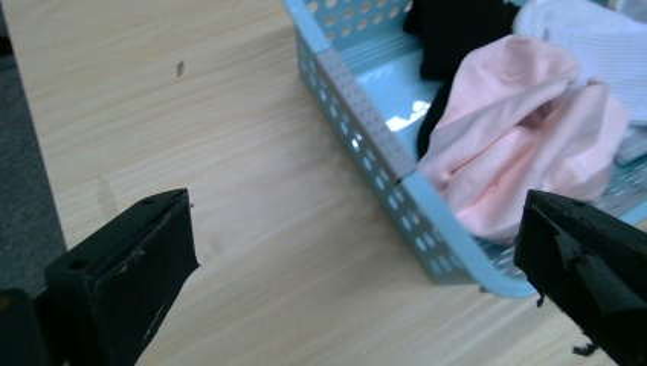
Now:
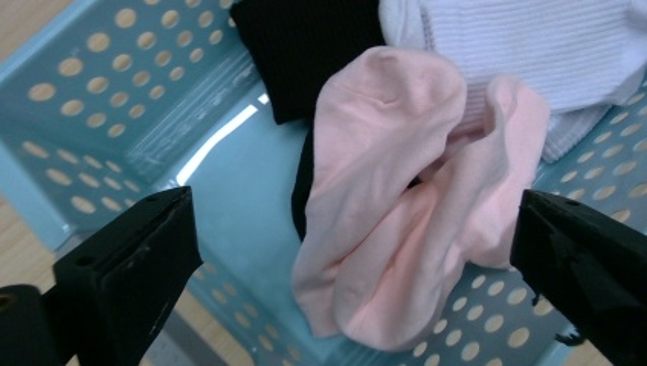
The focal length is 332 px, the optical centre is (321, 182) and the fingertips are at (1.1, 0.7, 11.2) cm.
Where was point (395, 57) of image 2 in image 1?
[530, 41]
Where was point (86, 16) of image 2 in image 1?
out of view
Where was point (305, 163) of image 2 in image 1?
[438, 105]
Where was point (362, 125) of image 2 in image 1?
[487, 88]
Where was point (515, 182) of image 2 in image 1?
[601, 149]
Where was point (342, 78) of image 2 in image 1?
[485, 50]
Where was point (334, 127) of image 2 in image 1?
[468, 83]
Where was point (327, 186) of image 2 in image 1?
[450, 122]
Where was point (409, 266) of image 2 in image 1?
[511, 185]
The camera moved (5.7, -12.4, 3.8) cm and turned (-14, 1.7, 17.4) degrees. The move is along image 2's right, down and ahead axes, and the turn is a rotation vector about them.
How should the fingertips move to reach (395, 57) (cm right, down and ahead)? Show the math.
Same point in image 1: (530, 41)
Lens distortion: small
With the camera's turn undone = (530, 41) rotated by (14, -1.7, -17.4) degrees = (479, -132)
Parallax in y = -132 - 57 = -189 px
Pixels from centre = -132 - 182 = -314 px
Depth = (focal length * move down - pixels from centre * move ahead) / parallax = (332 * (-12.4) - (-314) * 3.8) / (-189) = (-4116.8 - (-1193.2)) / (-189) = -2923.6 / (-189) = 15.5 cm
Right of the camera = (x - centre x) * depth / focal length = (395 - 321) * 15.5 / 332 = 3.5 cm
Down from the camera = (y - centre y) * depth / focal length = (57 - 182) * 15.5 / 332 = -5.8 cm
Offset = (right, down, depth) - fingertips = (3.5, -5.8, 15.5) - (1.1, 0.7, 11.2) = (2.4, -6.5, 4.3) cm
Between the fingers? no
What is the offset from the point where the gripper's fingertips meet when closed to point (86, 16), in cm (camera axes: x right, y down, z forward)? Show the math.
Same point in image 1: out of view, so can't triangulate
Depth: about 12.5 cm
Right of the camera: about -9.0 cm
Down from the camera: about -6.4 cm
Offset = (right, down, depth) - fingertips = (-9.0, -6.4, 12.5) - (1.1, 0.7, 11.2) = (-10.1, -7.1, 1.3) cm
Between the fingers? no
